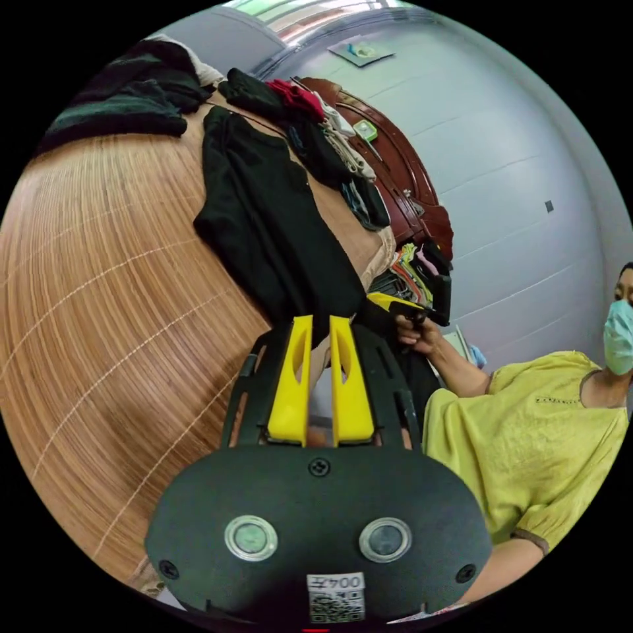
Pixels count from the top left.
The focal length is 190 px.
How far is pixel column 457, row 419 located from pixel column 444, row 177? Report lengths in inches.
68 inches

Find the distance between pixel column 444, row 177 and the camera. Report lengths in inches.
40 inches

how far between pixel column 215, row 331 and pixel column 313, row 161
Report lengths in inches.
29 inches

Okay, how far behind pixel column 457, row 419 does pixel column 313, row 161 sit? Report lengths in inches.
11 inches

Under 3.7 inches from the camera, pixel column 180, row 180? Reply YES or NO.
NO

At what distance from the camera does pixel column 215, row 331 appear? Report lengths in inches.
6 inches

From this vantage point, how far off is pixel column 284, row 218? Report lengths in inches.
11 inches

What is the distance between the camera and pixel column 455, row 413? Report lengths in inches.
11 inches

